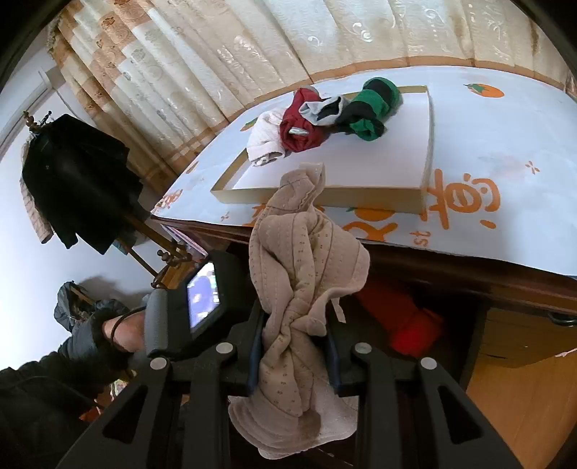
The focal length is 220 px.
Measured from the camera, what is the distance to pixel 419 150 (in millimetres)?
201

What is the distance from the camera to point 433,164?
0.184 m

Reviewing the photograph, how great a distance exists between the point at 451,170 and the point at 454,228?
0.075 m

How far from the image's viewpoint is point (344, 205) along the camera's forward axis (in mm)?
204

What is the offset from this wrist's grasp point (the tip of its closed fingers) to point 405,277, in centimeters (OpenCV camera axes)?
(9.4, -1.2, 4.1)

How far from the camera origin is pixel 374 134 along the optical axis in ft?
0.795

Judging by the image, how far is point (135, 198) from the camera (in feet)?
3.524

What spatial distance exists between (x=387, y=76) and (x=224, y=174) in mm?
452

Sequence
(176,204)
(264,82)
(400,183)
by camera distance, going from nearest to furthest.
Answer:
(400,183) → (176,204) → (264,82)

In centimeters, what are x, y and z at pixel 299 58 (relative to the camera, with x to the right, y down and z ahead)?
(2.4, -58.5, 50.2)

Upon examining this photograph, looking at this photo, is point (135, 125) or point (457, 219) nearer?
point (457, 219)

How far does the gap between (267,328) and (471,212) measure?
0.571 ft

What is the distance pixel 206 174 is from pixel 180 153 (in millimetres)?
958

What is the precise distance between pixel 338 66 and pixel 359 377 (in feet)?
2.365

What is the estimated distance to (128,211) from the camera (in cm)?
109.7

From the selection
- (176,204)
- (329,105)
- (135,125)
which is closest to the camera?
(329,105)

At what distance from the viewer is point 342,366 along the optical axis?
2.91 inches

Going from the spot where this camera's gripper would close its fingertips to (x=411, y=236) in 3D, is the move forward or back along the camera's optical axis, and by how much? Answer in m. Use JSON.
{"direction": "forward", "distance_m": 0.025}

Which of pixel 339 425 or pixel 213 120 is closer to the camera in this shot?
pixel 339 425

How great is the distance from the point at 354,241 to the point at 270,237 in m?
0.045

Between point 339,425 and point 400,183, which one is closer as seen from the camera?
point 339,425

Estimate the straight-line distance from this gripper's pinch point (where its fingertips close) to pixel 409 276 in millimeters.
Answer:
103

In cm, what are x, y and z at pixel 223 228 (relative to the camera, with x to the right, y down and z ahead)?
(-9.2, -2.7, 29.1)

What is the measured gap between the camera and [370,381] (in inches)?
2.47

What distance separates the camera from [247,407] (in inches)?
3.27

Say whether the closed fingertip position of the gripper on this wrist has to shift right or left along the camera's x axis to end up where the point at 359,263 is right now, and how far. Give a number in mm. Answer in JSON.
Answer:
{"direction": "right", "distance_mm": 34}

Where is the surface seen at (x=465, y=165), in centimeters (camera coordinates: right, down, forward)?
(17.3, -8.3, 16.2)
